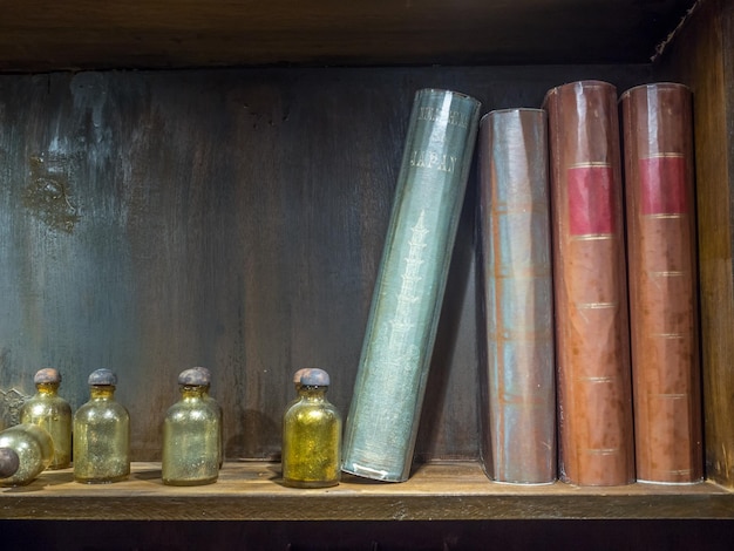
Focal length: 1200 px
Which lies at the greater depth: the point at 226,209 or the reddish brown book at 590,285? the point at 226,209
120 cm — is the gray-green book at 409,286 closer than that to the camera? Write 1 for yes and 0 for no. 1
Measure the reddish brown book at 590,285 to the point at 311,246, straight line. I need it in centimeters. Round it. Looks like 22 cm.
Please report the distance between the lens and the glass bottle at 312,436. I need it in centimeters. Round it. Approximately 75 cm.
